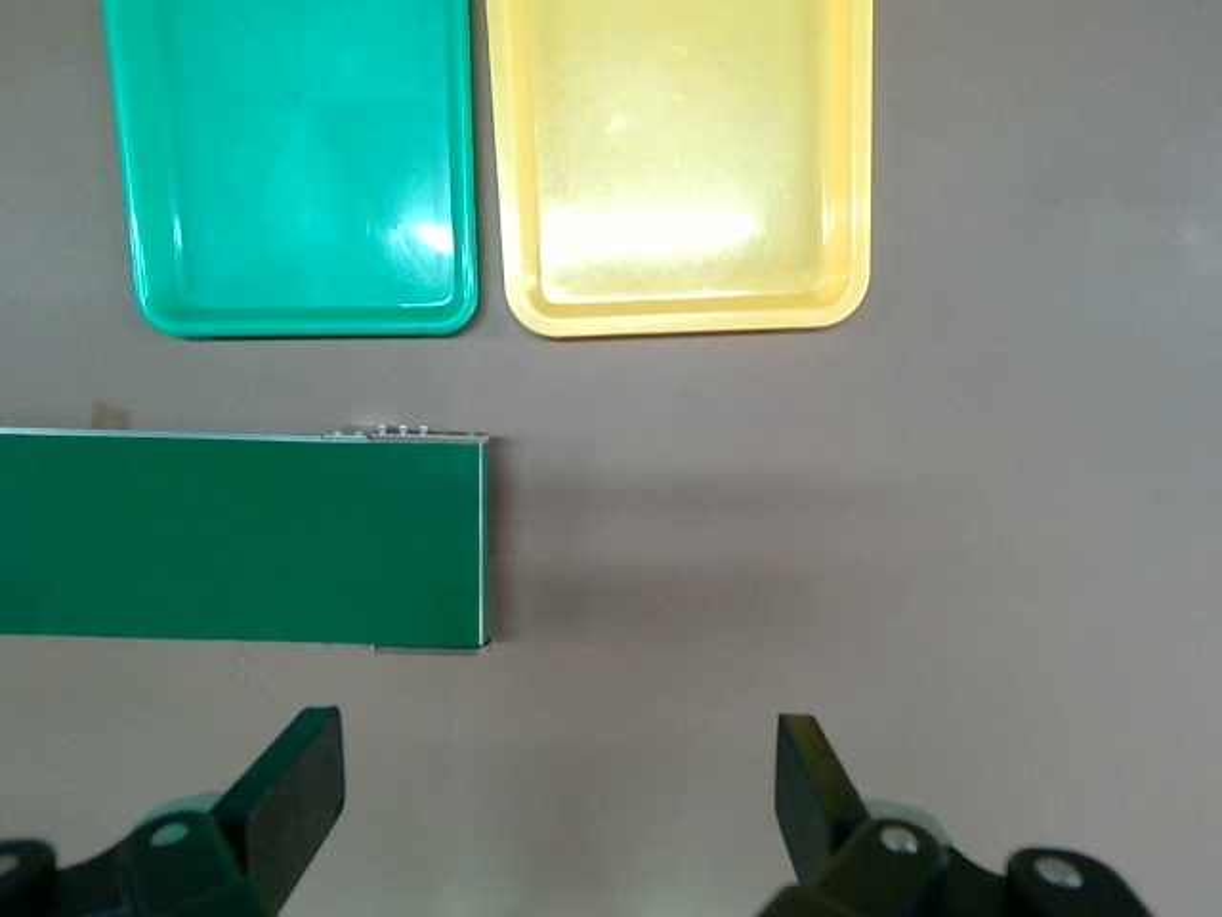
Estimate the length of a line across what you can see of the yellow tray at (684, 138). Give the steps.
Real size ≈ 26.7 cm
Edges: (499, 168), (869, 168)
Apparent size = 869 - 499 = 370 px
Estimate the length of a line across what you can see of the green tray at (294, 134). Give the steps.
Real size ≈ 25.1 cm
Edges: (122, 169), (471, 166)
Apparent size = √((471 - 122)² + (169 - 166)²) = 349 px
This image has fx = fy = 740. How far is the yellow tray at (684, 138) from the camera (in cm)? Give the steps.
Distance = focal length × real size / apparent size = 740 × 26.7 / 370 = 53.4 cm
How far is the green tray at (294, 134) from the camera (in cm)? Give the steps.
Distance = focal length × real size / apparent size = 740 × 25.1 / 349 = 53.2 cm
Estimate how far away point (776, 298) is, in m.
0.560
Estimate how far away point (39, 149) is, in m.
0.543
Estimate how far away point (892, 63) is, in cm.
53.2
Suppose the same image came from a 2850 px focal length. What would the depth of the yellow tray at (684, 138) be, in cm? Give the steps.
Distance = focal length × real size / apparent size = 2850 × 26.7 / 370 = 205.7 cm
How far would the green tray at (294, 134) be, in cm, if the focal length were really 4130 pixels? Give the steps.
Distance = focal length × real size / apparent size = 4130 × 25.1 / 349 = 297.0 cm
